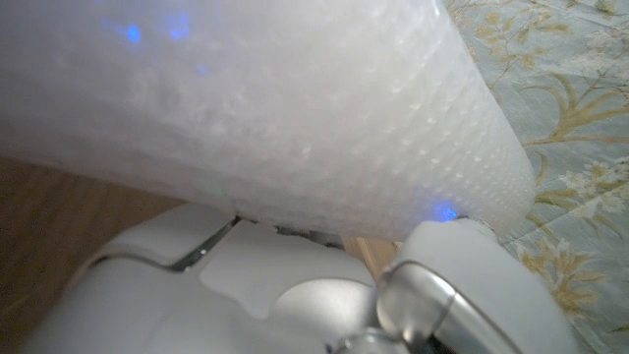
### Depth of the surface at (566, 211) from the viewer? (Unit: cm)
33.6

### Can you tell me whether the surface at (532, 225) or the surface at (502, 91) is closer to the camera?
surface at (532, 225)

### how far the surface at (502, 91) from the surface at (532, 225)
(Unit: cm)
24.2

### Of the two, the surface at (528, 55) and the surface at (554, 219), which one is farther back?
surface at (528, 55)

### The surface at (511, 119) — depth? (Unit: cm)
40.9

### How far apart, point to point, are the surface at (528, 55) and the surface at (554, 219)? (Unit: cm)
29.3

